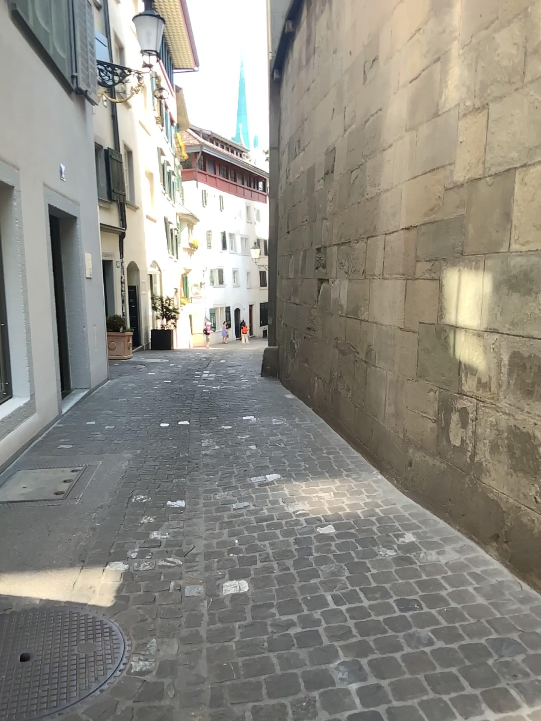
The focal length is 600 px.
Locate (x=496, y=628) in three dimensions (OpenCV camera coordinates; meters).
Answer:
(0.83, 1.00, 2.21)

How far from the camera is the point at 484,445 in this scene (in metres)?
2.80

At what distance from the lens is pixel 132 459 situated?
14.8ft

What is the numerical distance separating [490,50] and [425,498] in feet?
7.45

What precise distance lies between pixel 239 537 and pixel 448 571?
1.05m

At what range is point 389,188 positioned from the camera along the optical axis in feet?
12.6

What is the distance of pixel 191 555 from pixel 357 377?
2.08 meters

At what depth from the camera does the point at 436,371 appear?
10.5ft

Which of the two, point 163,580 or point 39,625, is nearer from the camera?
point 39,625

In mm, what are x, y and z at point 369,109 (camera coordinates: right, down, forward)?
(698, -1780, 4281)

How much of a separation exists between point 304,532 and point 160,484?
4.05ft

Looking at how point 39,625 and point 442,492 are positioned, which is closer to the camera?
point 39,625

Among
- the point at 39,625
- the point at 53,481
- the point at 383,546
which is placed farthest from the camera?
the point at 53,481

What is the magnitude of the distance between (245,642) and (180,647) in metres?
0.24

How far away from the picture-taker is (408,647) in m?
2.12

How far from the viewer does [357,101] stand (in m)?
4.60

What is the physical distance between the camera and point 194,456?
4598mm

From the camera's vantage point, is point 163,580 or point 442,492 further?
point 442,492

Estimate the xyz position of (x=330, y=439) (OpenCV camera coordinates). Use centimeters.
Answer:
(47, 66, 489)

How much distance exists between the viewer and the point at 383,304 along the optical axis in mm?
3947

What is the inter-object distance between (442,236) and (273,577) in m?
1.90

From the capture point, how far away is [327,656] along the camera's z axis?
6.89 ft

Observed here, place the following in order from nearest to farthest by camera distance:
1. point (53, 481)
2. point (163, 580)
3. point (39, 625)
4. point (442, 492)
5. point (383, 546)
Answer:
1. point (39, 625)
2. point (163, 580)
3. point (383, 546)
4. point (442, 492)
5. point (53, 481)
